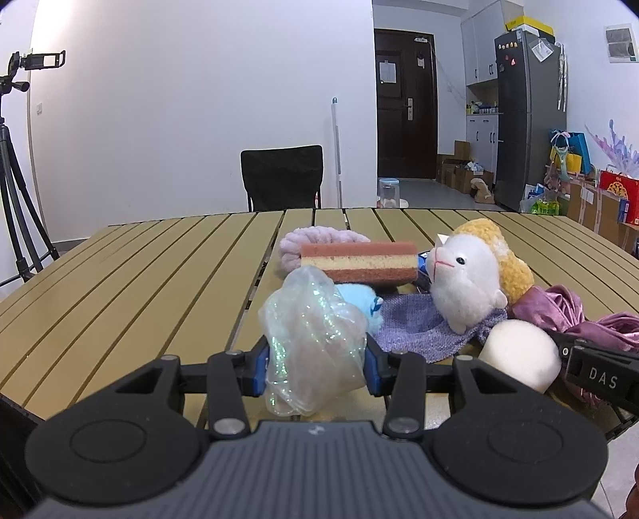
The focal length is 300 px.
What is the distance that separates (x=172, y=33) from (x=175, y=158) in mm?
877

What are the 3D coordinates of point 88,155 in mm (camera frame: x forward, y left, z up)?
(1612, 1704, 834)

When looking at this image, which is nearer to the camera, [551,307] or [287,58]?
[551,307]

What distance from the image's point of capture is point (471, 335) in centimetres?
20.9

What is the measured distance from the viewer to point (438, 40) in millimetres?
3003

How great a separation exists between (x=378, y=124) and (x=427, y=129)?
2.313 feet

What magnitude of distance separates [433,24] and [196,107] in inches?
142.73

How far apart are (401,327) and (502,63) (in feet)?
10.482

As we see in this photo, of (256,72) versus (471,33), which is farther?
(471,33)

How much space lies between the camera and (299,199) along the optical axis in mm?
1305

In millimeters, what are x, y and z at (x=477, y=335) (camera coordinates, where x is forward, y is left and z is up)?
(212, -129, -55)

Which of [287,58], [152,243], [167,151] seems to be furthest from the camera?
[167,151]

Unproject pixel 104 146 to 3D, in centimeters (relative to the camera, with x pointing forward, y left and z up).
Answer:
(159.5, 152.1, 86.3)

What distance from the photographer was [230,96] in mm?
1515

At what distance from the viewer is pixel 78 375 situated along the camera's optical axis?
18.5 centimetres

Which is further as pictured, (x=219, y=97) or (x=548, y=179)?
(x=548, y=179)

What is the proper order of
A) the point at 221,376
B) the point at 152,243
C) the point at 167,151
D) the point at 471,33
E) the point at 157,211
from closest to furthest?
1. the point at 221,376
2. the point at 152,243
3. the point at 167,151
4. the point at 157,211
5. the point at 471,33

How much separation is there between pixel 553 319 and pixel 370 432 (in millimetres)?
204

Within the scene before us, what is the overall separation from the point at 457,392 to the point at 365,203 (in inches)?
70.13

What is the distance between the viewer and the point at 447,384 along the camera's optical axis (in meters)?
0.096

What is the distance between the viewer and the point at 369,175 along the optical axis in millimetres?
1717

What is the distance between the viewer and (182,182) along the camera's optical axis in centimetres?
173.1

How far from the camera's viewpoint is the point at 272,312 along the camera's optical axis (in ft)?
0.452
